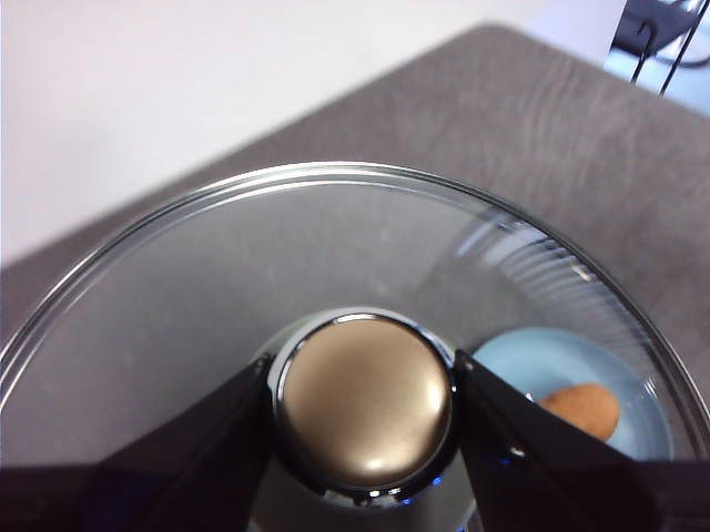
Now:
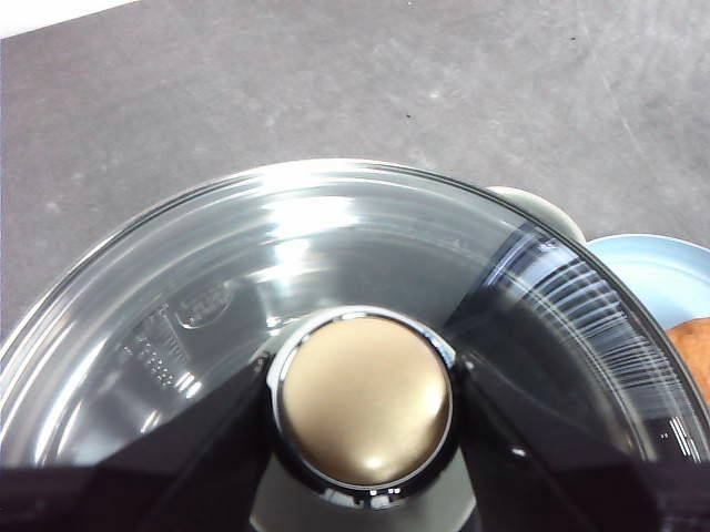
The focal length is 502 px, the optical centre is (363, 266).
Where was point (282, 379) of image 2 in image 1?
moved
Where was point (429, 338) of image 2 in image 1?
moved
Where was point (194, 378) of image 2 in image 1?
hidden
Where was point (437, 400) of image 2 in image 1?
moved
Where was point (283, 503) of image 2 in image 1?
moved
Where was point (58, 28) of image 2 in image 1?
[106, 217]
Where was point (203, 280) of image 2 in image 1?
hidden
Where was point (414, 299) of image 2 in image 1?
hidden
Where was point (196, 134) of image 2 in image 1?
[220, 291]
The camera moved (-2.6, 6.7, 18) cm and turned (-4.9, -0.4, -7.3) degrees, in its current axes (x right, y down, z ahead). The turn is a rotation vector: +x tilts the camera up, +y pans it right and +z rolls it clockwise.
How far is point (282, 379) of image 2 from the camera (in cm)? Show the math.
Same point in image 1: it moved, so can't triangulate
Depth ≈ 11.4 cm
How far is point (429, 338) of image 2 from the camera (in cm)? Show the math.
Same point in image 1: it moved, so can't triangulate
Depth ≈ 11.8 cm
